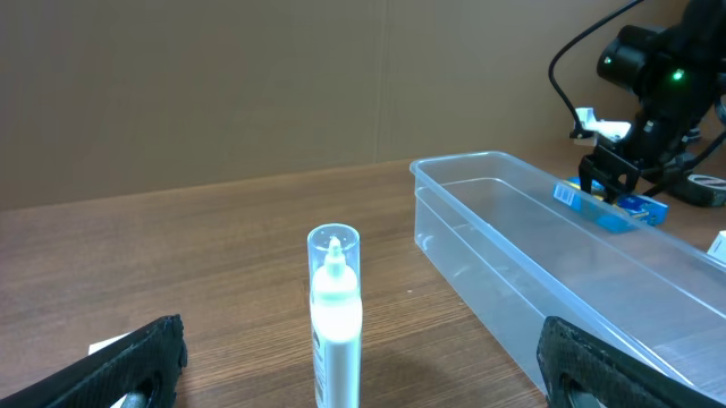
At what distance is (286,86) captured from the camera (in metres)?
0.56

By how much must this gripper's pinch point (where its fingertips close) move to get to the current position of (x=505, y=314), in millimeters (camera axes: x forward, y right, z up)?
(206, 117, -56)

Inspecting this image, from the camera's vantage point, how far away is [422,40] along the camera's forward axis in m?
0.60

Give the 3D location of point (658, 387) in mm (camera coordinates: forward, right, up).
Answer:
(60, 49, -30)

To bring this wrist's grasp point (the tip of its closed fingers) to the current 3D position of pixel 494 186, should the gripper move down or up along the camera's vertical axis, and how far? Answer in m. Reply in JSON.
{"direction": "up", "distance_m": 0.057}

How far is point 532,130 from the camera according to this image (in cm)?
77.2

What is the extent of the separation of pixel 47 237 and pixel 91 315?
18.9 cm

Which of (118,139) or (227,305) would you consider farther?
(118,139)

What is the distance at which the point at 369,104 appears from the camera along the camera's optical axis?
0.62 m

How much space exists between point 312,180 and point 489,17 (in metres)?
0.41

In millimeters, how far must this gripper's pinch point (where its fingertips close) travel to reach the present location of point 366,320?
255

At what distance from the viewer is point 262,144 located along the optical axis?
587 mm

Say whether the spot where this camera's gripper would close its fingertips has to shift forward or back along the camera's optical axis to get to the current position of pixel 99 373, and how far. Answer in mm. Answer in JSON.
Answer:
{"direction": "back", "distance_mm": 29}

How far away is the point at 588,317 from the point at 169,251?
417 millimetres

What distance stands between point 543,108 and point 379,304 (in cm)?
60.8

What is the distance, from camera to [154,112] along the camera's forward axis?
51.4cm

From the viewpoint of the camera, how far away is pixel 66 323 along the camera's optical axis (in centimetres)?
32.9

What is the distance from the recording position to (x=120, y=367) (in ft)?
0.23

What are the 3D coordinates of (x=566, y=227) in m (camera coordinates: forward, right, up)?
(0.372, 0.205, -0.022)

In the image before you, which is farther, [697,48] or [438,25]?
[438,25]

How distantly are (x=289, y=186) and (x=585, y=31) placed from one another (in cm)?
62.6

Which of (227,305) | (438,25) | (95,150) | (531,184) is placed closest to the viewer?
(227,305)

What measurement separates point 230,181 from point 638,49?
566mm

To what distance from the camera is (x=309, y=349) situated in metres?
0.31

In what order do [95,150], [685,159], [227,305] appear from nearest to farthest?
[227,305] < [685,159] < [95,150]

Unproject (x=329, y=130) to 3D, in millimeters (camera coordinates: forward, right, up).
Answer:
(616, -58, 124)

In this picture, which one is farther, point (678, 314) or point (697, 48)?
point (697, 48)
